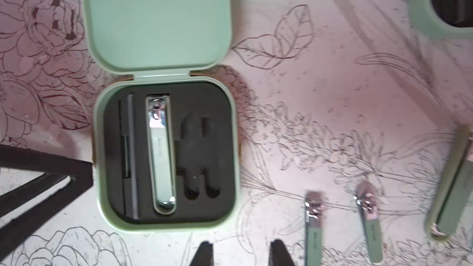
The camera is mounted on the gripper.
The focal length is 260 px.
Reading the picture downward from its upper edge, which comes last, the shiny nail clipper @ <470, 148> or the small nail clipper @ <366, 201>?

the small nail clipper

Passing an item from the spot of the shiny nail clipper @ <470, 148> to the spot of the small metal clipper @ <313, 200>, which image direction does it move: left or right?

left

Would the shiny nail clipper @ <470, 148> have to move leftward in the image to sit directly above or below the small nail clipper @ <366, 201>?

yes

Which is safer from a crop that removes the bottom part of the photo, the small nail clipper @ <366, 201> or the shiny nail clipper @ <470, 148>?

the shiny nail clipper

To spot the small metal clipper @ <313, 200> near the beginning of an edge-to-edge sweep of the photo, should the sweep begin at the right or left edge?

right

